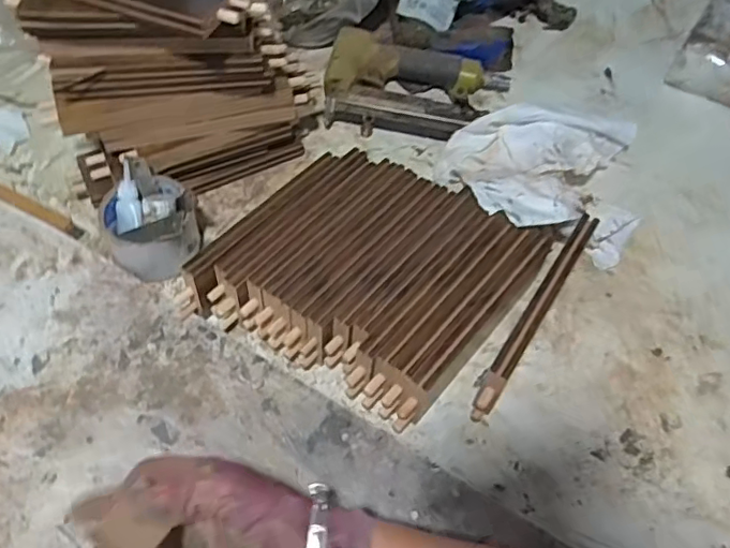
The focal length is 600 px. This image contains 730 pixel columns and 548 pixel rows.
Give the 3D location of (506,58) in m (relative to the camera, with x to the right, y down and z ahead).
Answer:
(0.169, -0.264, 0.763)

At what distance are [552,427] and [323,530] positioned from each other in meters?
0.238

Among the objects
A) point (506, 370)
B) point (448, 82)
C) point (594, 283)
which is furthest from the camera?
point (448, 82)

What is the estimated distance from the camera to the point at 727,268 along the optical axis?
59.9 cm

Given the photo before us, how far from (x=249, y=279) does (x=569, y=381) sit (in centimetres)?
28.2

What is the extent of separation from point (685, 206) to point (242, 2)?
1.574 ft

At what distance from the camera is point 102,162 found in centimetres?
57.4

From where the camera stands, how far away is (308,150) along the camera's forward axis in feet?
2.197

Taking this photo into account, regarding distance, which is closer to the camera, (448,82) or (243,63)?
(243,63)

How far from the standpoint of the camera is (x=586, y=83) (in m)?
0.777

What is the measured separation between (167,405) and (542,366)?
31.7 cm

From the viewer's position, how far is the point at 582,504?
46.1 cm

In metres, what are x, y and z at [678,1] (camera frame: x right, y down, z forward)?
(0.434, -0.382, 0.900)

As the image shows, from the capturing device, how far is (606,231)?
23.86 inches

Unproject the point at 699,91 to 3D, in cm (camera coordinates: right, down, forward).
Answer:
(39.1, -21.5, 75.8)

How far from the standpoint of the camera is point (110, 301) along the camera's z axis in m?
0.507

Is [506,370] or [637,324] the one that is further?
[637,324]

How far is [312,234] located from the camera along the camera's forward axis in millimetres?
510

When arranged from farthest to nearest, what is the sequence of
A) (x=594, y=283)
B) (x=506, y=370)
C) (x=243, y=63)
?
(x=594, y=283), (x=243, y=63), (x=506, y=370)

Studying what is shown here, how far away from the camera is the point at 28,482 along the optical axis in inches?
16.40

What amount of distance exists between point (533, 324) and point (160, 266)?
32.6cm

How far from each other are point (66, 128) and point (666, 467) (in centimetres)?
56.8

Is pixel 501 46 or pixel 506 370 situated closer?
pixel 506 370
